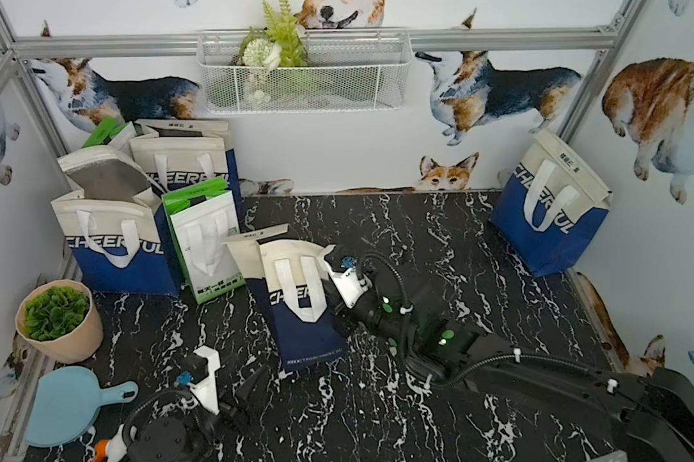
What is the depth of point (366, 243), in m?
1.142
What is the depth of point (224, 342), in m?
0.978
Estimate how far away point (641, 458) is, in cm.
43.4
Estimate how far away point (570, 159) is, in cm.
95.6
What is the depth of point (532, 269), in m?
1.066
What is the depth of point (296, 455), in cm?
83.6
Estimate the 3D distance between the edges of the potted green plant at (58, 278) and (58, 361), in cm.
15.9
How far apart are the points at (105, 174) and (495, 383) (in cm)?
76.8
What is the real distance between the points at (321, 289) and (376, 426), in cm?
29.5
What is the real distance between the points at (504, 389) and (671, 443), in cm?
15.7
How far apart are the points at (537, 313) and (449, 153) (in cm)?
43.2
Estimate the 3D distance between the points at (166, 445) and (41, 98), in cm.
80.5
